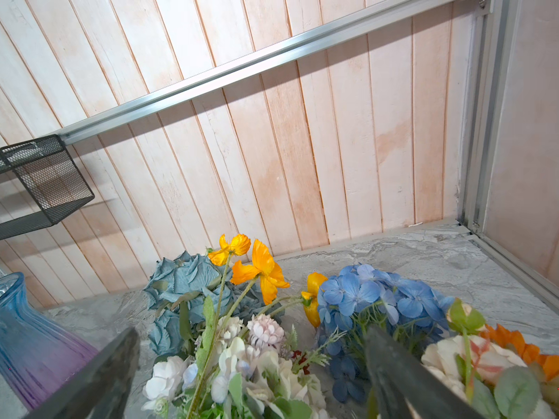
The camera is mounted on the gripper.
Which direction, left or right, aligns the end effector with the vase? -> With respect to the fingers, the vase is located on the left.
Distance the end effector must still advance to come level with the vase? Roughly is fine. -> Measured along the approach axis, the fingertips are short of the vase by 155 mm.
